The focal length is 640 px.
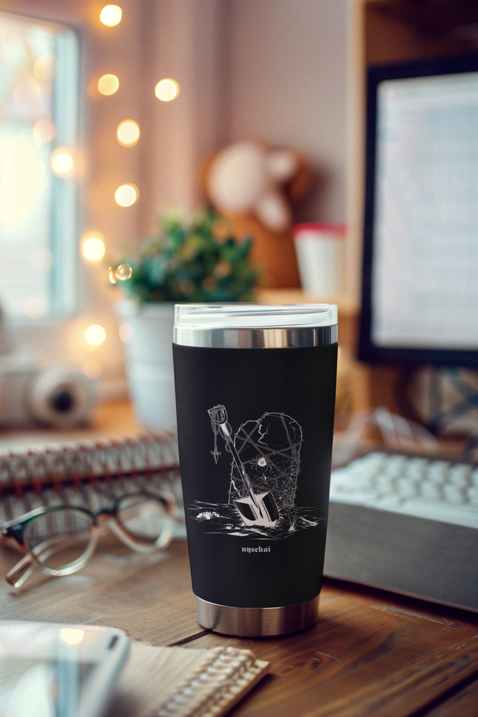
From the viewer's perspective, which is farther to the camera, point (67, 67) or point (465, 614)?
point (67, 67)

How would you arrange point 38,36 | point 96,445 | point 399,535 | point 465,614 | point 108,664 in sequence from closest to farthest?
point 108,664 < point 465,614 < point 399,535 < point 96,445 < point 38,36

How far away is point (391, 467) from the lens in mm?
494

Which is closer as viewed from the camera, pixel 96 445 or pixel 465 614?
pixel 465 614

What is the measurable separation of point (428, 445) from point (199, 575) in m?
0.56

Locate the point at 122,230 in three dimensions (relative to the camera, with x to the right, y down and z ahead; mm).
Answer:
(-216, -238, 1193)

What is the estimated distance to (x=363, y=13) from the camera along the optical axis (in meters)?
0.81

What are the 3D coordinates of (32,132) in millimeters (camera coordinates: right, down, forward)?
(-369, -403, 1146)

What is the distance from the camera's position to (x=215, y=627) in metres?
0.30

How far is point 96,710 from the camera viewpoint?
0.74 ft

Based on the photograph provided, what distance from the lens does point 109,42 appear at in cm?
112

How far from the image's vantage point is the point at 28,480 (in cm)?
44

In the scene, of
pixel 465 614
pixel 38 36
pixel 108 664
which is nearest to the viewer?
pixel 108 664

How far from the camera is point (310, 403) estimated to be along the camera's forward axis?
0.28m

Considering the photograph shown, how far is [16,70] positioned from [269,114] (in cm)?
48

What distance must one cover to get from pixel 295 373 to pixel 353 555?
15 cm

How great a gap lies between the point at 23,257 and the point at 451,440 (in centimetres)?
81

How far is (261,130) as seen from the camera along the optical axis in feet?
4.28

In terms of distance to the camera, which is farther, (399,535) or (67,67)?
(67,67)

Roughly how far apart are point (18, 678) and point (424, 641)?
180mm

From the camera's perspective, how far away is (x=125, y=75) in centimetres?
114

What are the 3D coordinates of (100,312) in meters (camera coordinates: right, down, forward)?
(-0.25, -0.08, 1.17)

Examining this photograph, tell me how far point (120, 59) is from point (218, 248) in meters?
0.55
